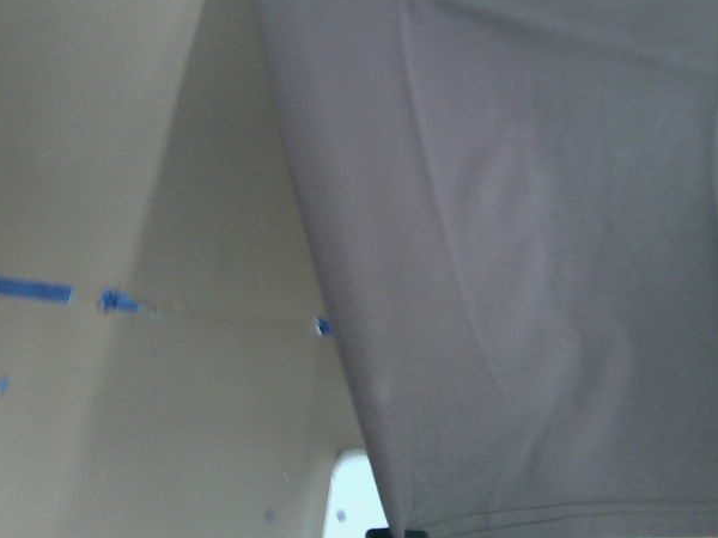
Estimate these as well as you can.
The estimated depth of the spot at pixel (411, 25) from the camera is 34.5 cm.
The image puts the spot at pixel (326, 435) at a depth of 36.4 cm.
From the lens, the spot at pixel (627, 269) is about 37.0 cm away.
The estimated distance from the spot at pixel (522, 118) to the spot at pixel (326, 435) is 24.5 cm.
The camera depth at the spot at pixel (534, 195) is 35.8 cm.
